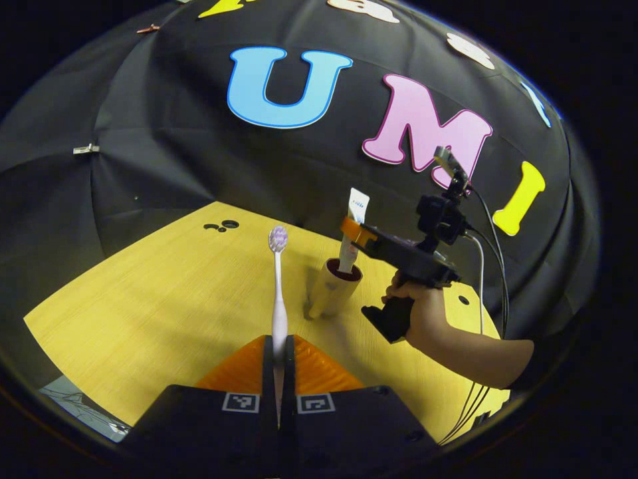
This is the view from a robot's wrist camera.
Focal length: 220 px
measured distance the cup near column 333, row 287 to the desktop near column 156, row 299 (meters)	0.30
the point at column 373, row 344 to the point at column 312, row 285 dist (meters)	0.19
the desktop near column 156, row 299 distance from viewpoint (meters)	0.26
